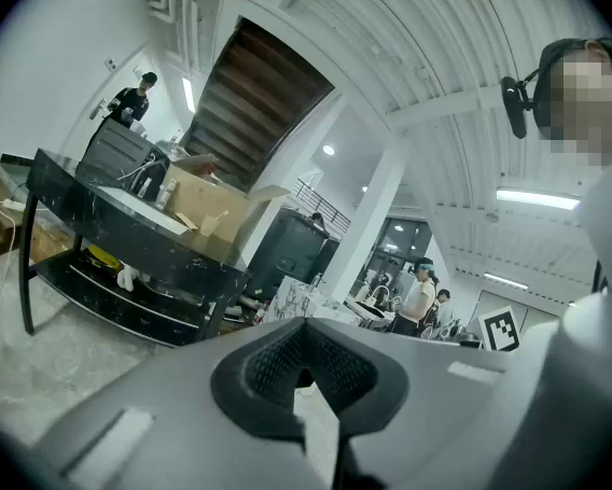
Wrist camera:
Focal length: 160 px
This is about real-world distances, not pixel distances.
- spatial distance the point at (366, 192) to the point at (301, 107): 1.28 metres
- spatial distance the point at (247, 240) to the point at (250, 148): 1.69 metres
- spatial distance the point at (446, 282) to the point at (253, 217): 5.76 metres
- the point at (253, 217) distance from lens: 1.41 metres
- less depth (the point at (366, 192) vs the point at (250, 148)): The point at (366, 192)
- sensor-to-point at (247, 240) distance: 1.26 metres
